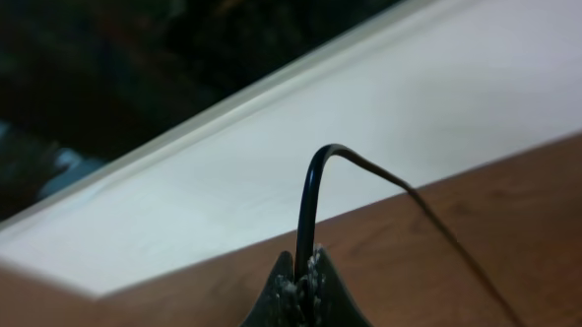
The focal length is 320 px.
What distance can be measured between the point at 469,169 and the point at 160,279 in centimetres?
89.4

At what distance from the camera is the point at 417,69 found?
50.2 cm

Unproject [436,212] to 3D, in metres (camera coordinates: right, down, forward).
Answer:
(0.298, 0.099, 0.644)

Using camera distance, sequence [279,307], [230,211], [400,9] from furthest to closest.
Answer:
[230,211], [400,9], [279,307]

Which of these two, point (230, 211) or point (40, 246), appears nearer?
point (230, 211)

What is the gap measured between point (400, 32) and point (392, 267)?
432 mm

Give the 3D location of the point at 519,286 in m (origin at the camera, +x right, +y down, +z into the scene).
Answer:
(0.365, 0.196, 0.497)

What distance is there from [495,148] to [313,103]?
39.0 centimetres

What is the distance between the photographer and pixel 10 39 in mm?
828

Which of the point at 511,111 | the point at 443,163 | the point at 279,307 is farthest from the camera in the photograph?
the point at 443,163

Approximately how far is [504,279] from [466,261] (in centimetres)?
6.3

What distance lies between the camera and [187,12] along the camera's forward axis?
0.725m

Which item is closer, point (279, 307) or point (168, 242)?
point (279, 307)

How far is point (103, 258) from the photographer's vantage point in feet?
2.803

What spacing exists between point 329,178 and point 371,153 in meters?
0.105

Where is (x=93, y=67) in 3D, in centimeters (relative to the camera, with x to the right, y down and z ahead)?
(-52.3, -25.4, 85.0)

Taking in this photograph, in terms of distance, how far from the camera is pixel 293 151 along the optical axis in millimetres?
612

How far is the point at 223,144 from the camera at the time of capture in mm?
594

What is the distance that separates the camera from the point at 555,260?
0.492 meters

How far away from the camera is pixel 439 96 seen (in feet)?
1.765

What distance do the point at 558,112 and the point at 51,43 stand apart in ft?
3.788

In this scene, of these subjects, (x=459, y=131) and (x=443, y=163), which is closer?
(x=459, y=131)

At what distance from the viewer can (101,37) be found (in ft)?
2.631
